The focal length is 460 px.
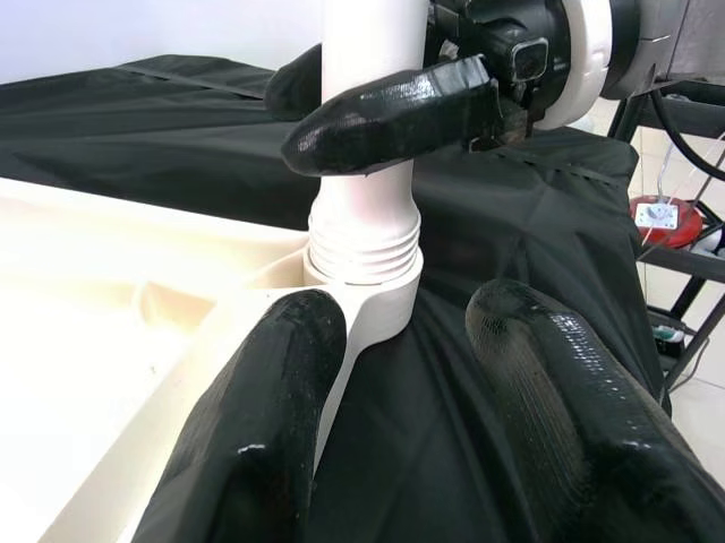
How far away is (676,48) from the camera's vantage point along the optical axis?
15.4 centimetres

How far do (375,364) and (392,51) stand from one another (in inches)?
5.57

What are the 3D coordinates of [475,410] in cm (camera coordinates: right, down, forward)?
(5.1, 6.4, 21.2)

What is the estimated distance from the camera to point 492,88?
13.4 centimetres

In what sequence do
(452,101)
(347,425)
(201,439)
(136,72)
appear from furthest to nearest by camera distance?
(136,72) → (347,425) → (452,101) → (201,439)

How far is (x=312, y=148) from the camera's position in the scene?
13.2 cm

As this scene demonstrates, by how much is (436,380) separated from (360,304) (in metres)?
0.05

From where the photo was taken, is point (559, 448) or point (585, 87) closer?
point (559, 448)

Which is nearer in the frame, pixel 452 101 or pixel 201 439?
pixel 201 439

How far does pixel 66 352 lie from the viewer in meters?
0.22

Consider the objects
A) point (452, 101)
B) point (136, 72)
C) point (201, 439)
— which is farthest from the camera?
point (136, 72)

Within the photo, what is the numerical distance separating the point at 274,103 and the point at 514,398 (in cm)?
18.4

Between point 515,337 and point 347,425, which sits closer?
point 515,337

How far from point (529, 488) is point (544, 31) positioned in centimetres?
13.2

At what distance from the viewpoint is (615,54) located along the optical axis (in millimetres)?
151

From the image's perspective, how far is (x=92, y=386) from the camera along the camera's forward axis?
0.21 m

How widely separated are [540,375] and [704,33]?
6.03 inches

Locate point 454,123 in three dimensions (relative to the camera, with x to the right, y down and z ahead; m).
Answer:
(0.026, -0.043, 0.135)

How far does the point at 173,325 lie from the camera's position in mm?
233

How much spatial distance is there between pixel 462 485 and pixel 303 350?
137 mm

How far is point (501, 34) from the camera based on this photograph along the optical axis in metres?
0.14

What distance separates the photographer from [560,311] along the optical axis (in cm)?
7.6

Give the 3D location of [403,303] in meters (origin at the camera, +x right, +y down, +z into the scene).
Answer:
(0.020, 0.017, 0.235)
